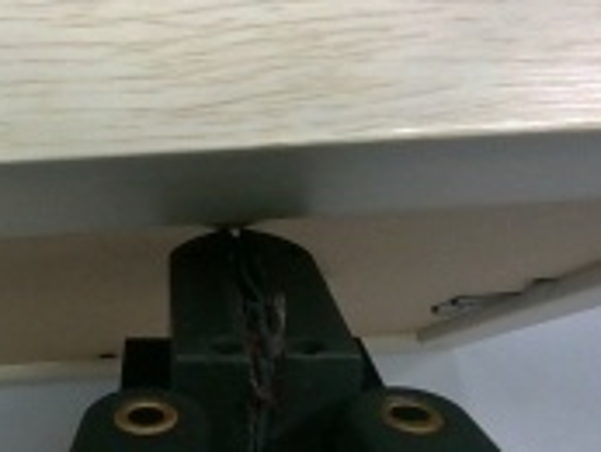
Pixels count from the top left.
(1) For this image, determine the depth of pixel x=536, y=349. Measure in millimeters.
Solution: The camera is 287 mm from pixel x=536, y=349.
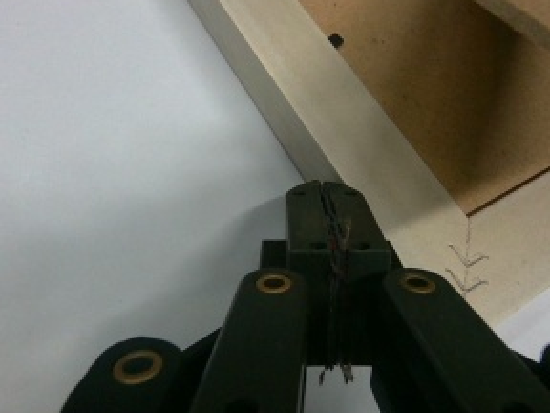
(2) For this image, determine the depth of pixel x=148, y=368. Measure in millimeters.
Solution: The camera is 60 mm from pixel x=148, y=368.
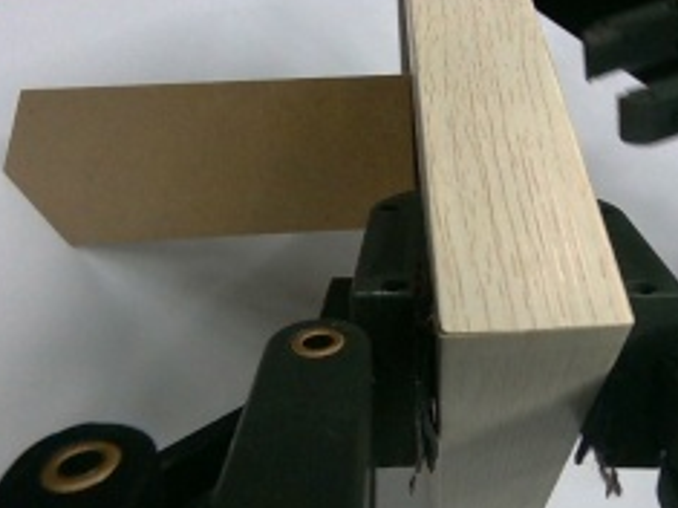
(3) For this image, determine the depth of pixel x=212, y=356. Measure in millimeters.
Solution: The camera is 257 mm from pixel x=212, y=356.
